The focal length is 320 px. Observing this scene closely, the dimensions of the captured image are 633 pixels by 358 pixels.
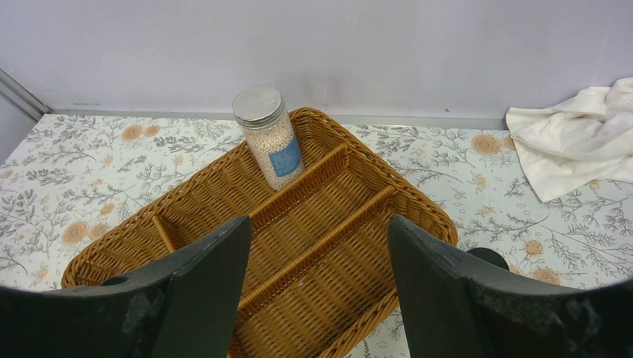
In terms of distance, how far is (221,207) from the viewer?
18.59 inches

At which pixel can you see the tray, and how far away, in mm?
[430, 212], 366 mm

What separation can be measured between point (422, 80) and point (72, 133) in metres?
0.654

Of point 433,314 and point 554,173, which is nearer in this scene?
point 433,314

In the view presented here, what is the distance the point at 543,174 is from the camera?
1.402ft

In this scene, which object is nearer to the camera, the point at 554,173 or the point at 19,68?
the point at 554,173

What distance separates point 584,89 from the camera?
44.6cm

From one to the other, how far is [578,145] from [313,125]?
0.358 m

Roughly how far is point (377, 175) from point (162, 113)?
453mm

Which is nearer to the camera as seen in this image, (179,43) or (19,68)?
(179,43)

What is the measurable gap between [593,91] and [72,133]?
0.881 metres

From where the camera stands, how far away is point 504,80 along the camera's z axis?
45.9 cm

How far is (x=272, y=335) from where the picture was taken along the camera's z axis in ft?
1.216

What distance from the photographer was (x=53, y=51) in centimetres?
55.1

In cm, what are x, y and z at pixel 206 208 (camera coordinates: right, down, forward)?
(-16.6, 3.8, 47.2)

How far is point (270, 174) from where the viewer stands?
0.432m

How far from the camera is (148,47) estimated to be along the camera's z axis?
1.671 ft

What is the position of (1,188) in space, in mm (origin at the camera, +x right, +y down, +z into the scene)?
(-566, 10, 569)
